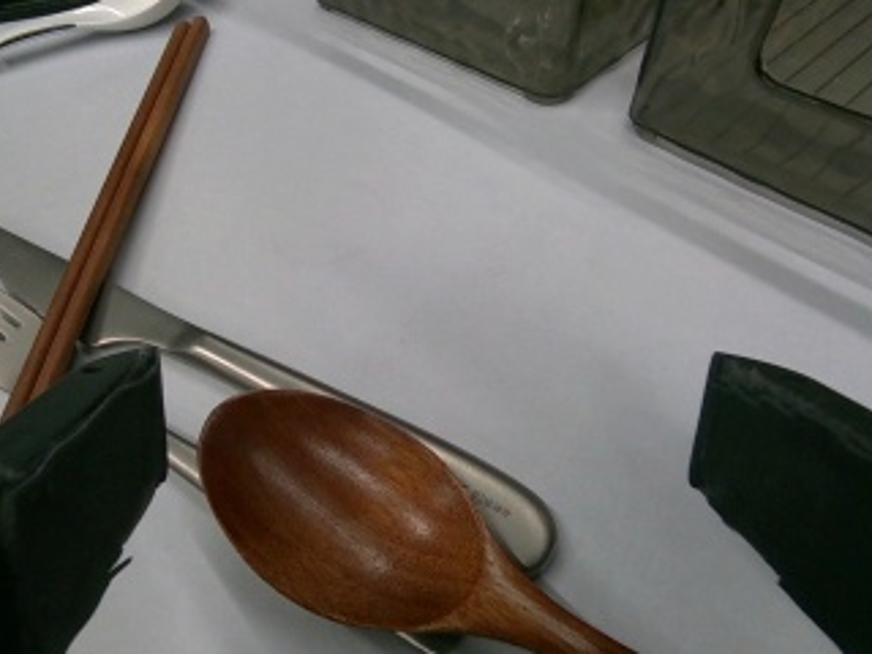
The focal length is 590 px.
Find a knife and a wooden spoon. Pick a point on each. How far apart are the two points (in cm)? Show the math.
Knife: at (129, 320), depth: about 17.9 cm
Wooden spoon: at (344, 513), depth: about 12.1 cm
Offset across the image: about 7.8 cm
Depth offset = 17.9 - 12.1 = 5.8 cm
Straight-line distance = sqrt(offset across the image^2 + depth offset^2) = sqrt(7.8^2 + 5.8^2) = 9.7 cm
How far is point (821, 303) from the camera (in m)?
0.155
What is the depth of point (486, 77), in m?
0.235
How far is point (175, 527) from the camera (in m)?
0.142
